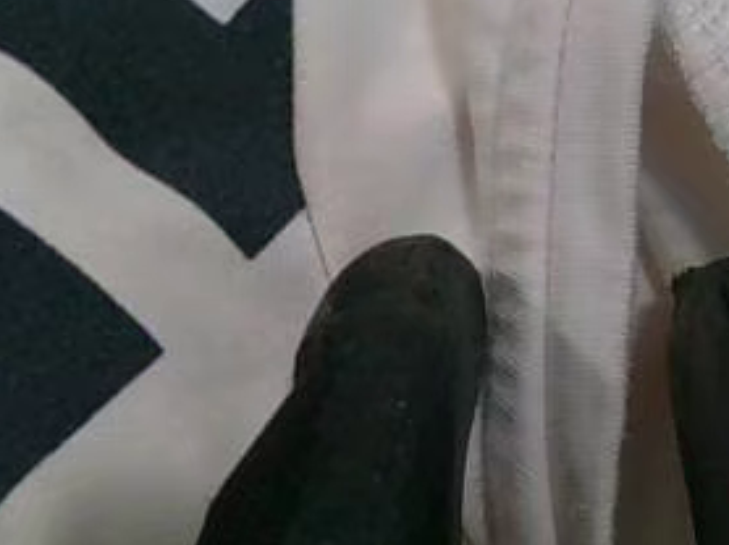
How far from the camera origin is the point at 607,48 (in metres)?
0.10

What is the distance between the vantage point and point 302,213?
120 millimetres

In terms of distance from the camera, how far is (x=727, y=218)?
101 mm

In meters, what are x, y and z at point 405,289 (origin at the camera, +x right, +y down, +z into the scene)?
(0.004, 0.002, 0.092)

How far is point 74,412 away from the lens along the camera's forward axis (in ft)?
0.34

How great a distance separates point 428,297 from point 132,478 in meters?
0.03

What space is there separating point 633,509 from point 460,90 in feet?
0.16

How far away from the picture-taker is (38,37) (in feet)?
0.41

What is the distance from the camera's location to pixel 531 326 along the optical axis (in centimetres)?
10.0

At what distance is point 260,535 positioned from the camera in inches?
2.70

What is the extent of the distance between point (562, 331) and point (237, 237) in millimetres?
38

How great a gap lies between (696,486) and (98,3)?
8.7 cm

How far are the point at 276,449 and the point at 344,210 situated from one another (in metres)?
0.05

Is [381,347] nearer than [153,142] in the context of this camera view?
Yes

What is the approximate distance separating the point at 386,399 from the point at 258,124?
55mm

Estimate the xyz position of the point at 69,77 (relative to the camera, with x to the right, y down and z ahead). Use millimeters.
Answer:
(-33, -22, 123)

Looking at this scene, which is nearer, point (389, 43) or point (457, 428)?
point (457, 428)

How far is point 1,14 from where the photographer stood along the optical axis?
0.13 m

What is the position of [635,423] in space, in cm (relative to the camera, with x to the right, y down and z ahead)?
(2.5, 1.4, 9.9)

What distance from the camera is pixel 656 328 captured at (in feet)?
0.33

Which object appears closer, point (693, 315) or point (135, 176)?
point (693, 315)
